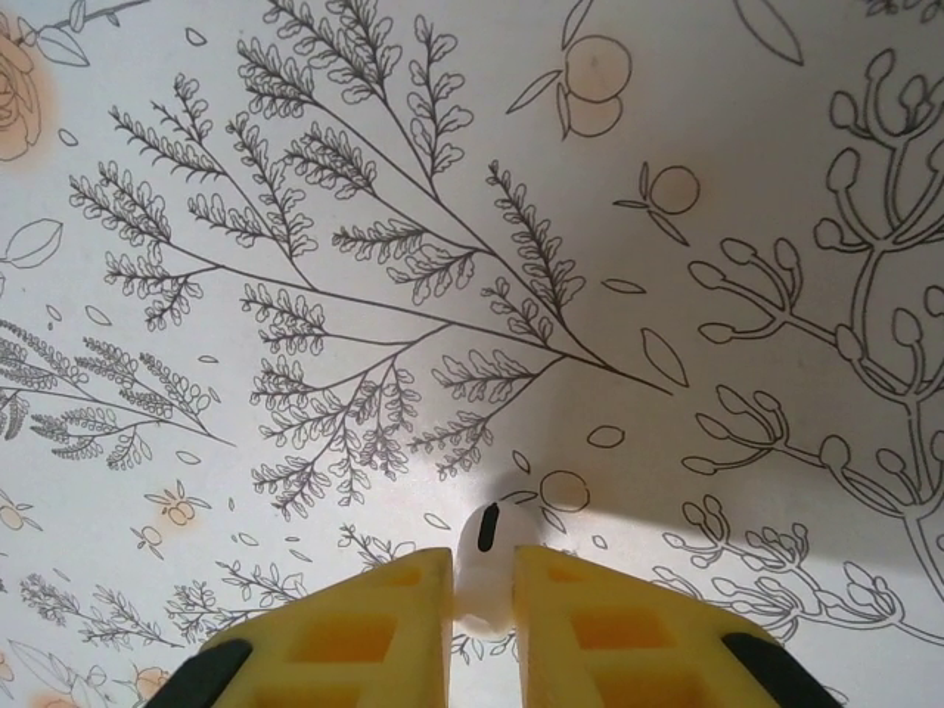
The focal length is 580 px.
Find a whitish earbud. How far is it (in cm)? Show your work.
Location: (499, 527)
Edge pixels: (469, 633), (511, 503)
Size in pixels = sqrt((511 - 469)^2 + (633 - 503)^2) = 137 px
Actual size: about 2.5 cm
Distance = focal length * actual size / size in pixels = 580 * 2.5 / 137 = 10.6 cm
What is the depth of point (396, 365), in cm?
10.7
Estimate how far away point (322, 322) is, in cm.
10.9
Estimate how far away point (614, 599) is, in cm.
7.2
